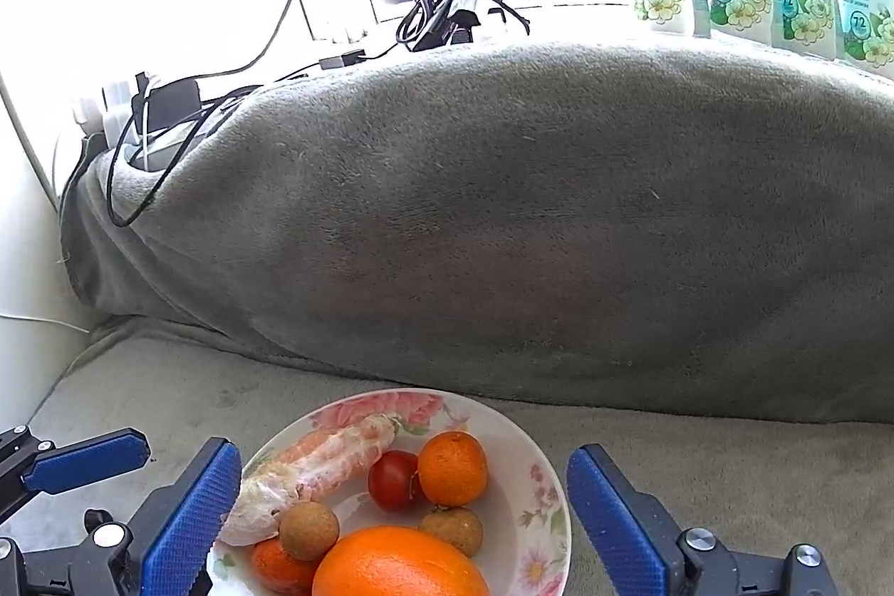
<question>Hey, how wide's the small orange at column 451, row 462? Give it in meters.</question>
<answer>0.032 meters.</answer>
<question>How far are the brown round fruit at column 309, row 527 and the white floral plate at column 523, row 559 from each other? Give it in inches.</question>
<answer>3.7 inches.</answer>
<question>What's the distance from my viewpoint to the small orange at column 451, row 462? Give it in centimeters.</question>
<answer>19.2 centimeters.</answer>
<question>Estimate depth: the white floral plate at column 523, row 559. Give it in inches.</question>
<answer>6.7 inches.</answer>
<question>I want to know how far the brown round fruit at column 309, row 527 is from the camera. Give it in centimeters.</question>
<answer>16.6 centimeters.</answer>
